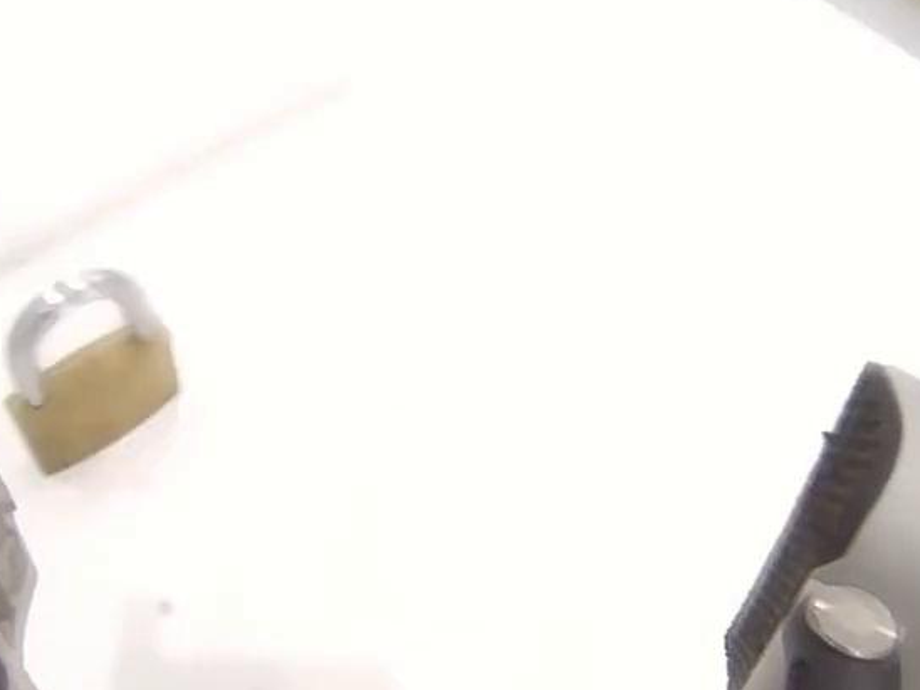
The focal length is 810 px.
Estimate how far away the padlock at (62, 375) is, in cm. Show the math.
True size ~ 4.4 cm
Edges: (9, 408), (160, 317)
Size in pixels = sqrt((160 - 9)**2 + (408 - 317)**2) = 176 px
Depth = focal length * true size / size in pixels = 810 * 4.4 / 176 = 20.3 cm
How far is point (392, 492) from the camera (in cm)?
24.1
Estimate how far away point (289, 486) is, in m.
0.24
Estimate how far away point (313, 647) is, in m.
0.22
